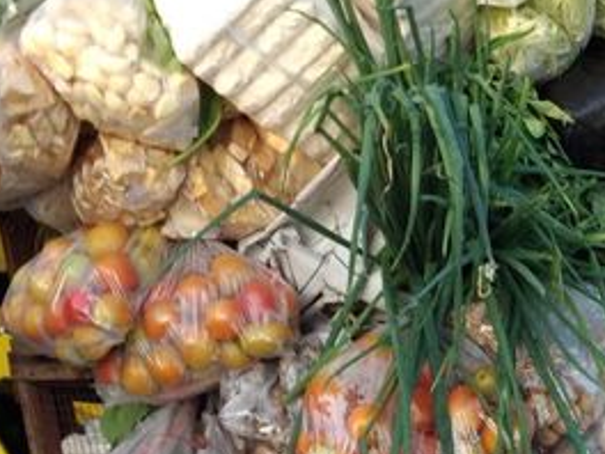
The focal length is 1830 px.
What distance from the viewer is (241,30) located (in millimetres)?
1731

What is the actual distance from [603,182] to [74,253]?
1.82ft

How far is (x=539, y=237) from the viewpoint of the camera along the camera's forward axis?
5.80 feet

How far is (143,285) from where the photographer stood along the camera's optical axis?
184 centimetres

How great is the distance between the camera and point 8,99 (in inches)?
69.8

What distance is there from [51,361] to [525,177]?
558 millimetres

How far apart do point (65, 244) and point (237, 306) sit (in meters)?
0.20

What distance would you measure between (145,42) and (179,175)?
0.15 metres

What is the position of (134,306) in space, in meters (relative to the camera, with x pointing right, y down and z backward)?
(-0.17, 0.08, -1.83)

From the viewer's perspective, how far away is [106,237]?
6.09 ft

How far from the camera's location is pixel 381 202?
5.68 ft

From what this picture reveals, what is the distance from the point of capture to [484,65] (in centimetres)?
181

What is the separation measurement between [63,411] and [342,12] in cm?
63

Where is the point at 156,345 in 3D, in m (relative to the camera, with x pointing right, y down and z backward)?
(-0.15, 0.12, -1.83)

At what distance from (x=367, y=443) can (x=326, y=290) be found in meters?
0.19

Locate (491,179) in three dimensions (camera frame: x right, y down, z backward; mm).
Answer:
(181, -45, -1751)

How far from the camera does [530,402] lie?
5.89 feet

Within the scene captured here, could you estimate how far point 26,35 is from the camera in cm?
176
